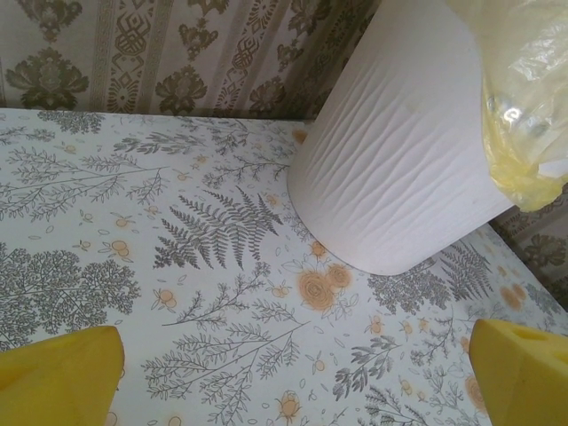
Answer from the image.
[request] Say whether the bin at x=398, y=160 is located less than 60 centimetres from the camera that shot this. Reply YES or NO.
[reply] YES
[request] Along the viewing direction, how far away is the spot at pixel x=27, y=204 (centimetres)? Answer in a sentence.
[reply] The estimated depth of the spot at pixel x=27, y=204 from the camera is 27.9 centimetres.
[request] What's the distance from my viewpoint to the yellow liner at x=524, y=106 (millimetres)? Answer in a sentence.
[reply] Relative to the camera, the yellow liner at x=524, y=106 sits at a depth of 235 millimetres.
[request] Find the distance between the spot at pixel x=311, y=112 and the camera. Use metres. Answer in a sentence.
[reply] In this image, the depth of the spot at pixel x=311, y=112 is roughly 0.621 metres.
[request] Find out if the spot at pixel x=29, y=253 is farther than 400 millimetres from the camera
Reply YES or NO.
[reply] NO
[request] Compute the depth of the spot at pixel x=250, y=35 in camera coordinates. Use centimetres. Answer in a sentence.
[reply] The spot at pixel x=250, y=35 sits 42.5 centimetres from the camera.
